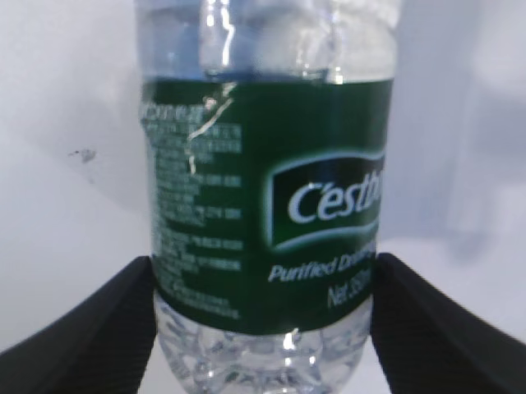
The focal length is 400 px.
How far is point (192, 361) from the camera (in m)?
0.099
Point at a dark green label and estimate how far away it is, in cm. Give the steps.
Position in the image: (267, 170)
Edge pixels: (265, 333), (266, 83)
Apparent size = √((266 − 265)² + (333 − 83)²) = 250 px
Actual size ≈ 5.3 cm
Distance = focal length × actual size / apparent size = 400 × 5.3 / 250 = 8.5 cm
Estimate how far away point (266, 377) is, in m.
0.094
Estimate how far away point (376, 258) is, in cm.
11.1
